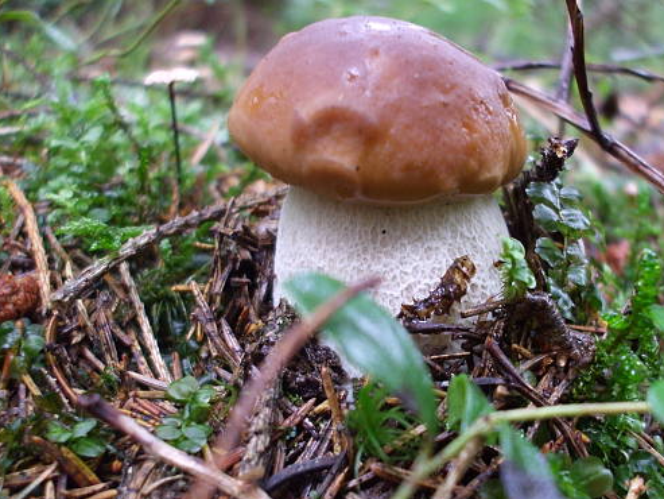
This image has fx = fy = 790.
**Question:** How far is it from the small green plant at column 567, row 250 over to the green leaf at column 371, row 341? [centimeters]
**Answer:** 9.1

**Question:** Say which is more distant from the camera: the small green plant at column 567, row 250 or the twig at column 248, row 403.
**Answer:** small green plant

**Question:** distance from camera to the mushroom at column 381, row 154? [centimeters]
**Answer:** 17.6

**Question:** From the camera, how far is the green leaf at column 371, row 341? [centimeters]
**Answer:** 14.3

**Question:** I want to know how far the brown debris at column 442, row 291 is from the camera. [centimeters]
**Answer:** 19.7

**Question:** Which object, the spot at pixel column 427, row 239 or the spot at pixel column 356, row 459, has more distance to the camera?
**Answer:** spot at pixel column 427, row 239

**Question:** Please report the distance between the lens and the white mushroom stem at column 391, row 244. [centimeters]
**Answer:** 20.3

